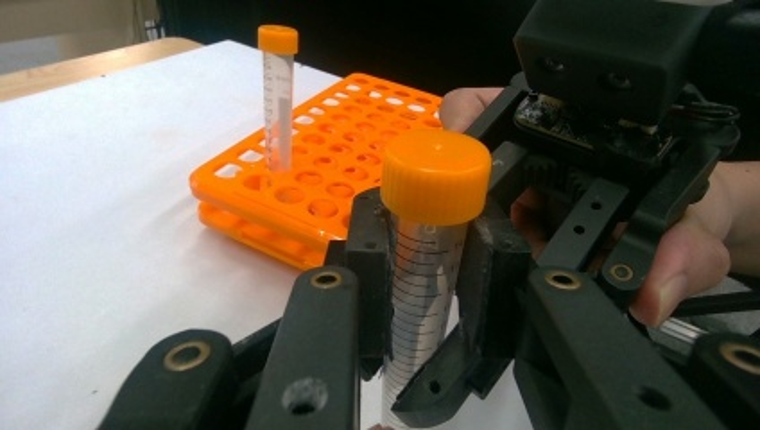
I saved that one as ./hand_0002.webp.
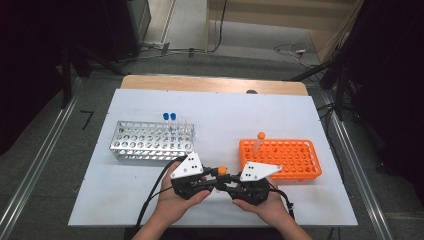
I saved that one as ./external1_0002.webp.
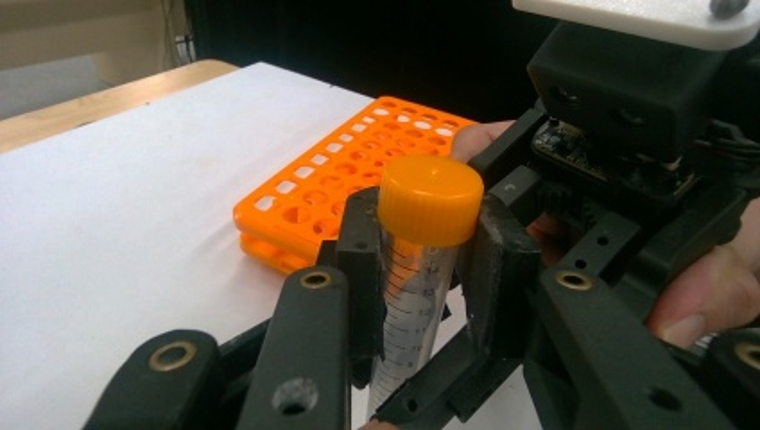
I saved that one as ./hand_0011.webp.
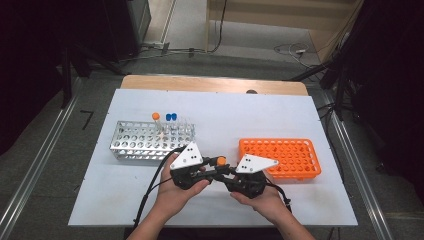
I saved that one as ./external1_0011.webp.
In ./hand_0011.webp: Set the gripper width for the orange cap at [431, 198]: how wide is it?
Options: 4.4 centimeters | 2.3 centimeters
2.3 centimeters
